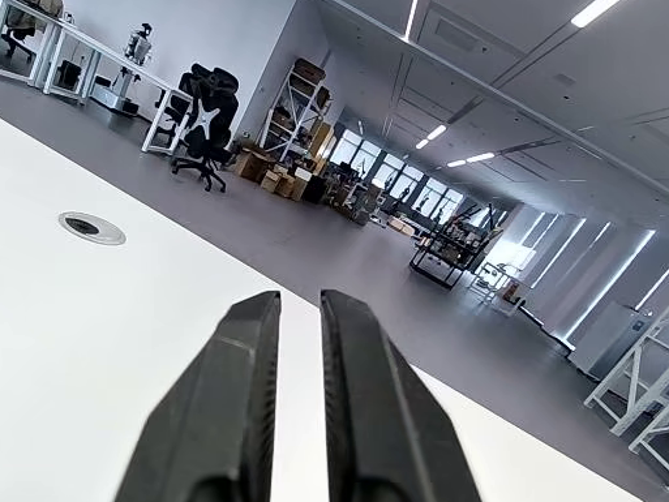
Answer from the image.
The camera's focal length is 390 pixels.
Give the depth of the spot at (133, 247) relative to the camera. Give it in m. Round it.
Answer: 0.38 meters
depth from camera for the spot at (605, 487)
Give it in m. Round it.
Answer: 0.47 meters
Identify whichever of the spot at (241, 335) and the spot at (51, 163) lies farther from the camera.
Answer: the spot at (51, 163)
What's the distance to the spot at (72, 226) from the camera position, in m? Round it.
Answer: 0.35 meters
